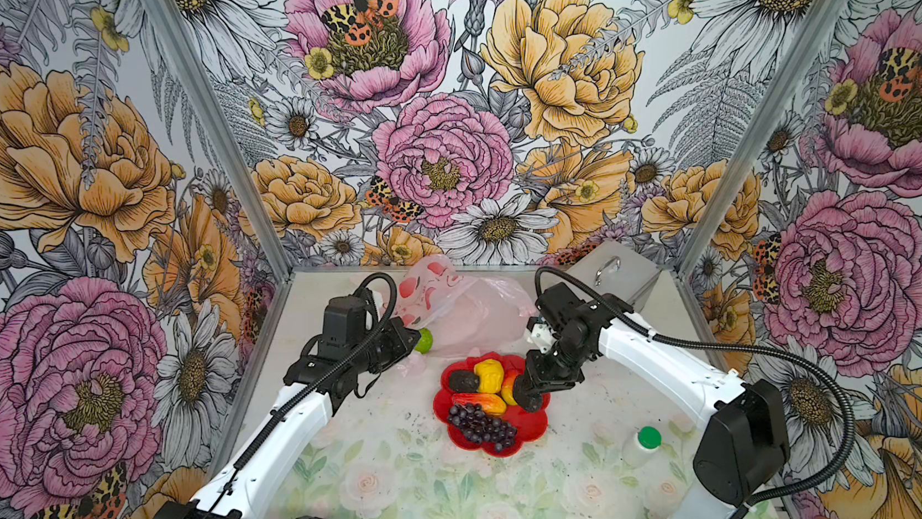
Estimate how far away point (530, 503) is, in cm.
82.7
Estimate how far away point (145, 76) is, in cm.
75.6
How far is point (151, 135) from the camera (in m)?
0.760
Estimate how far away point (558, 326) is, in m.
0.721
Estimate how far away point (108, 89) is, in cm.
66.6
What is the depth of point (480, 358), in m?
0.959
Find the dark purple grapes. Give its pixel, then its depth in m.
(476, 425), 0.876 m
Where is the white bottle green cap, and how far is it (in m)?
(642, 445), 0.804 m
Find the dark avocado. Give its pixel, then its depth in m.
(462, 382), 0.909 m
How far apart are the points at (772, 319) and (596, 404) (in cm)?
43.1
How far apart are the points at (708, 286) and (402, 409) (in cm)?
90.6
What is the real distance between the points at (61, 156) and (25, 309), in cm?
21.9
